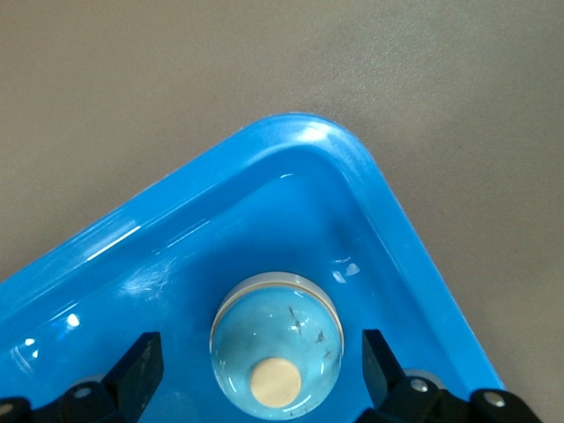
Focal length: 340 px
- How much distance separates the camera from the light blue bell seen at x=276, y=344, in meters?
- Roughly 0.136 meters from the viewpoint.
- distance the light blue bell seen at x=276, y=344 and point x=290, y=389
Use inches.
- They're about 0.7 inches apart.
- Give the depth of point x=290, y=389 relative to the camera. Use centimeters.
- 13.3 centimeters or so.
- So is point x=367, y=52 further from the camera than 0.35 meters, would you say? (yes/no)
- no
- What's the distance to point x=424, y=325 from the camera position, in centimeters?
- Roughly 14.9 centimeters.
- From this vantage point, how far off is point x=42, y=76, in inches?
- It's about 6.4 inches away.
